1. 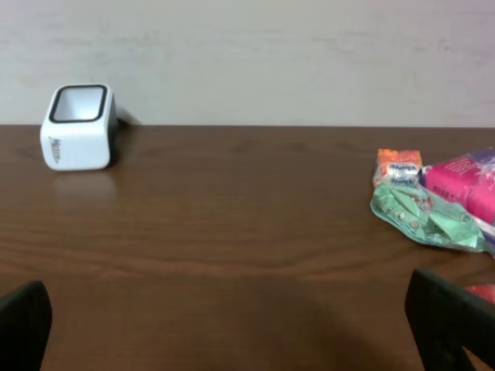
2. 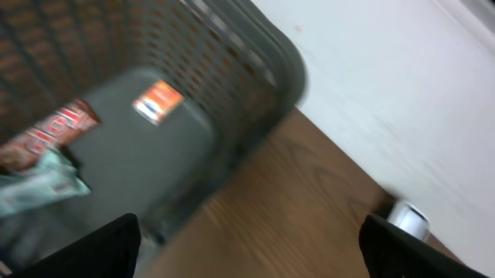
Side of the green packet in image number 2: left.
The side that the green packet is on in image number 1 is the right.
